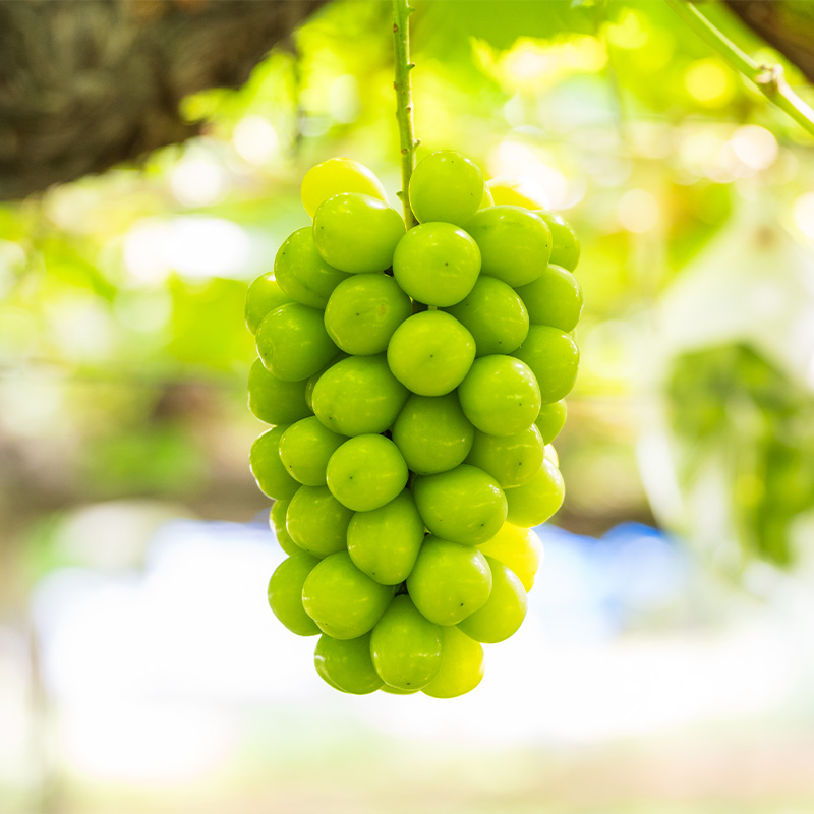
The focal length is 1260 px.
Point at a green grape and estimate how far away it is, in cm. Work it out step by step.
Position in the image: (405, 646)
Edges: (397, 596), (412, 689)
Apparent span = √((412 − 397)² + (689 − 596)²) = 94 px
Actual span ≈ 3.0 cm
Distance from the camera = focal length × actual span ÷ apparent span = 1260 × 3.0 ÷ 94 = 40.2 cm
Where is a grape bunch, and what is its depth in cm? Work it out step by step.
Position in the image: (413, 419)
Edges: (393, 692), (429, 155)
Apparent span = √((429 − 393)² + (692 − 155)²) = 538 px
Actual span ≈ 17.4 cm
Distance from the camera = focal length × actual span ÷ apparent span = 1260 × 17.4 ÷ 538 = 40.8 cm
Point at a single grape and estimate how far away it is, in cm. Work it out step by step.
Position in the image: (358, 396)
Edges: (312, 405), (405, 388)
Apparent span = √((405 − 312)² + (405 − 388)²) = 95 px
Actual span ≈ 3.0 cm
Distance from the camera = focal length × actual span ÷ apparent span = 1260 × 3.0 ÷ 95 = 39.8 cm
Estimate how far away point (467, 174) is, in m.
0.401
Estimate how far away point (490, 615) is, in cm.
41.7
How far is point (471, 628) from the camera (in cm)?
42.2
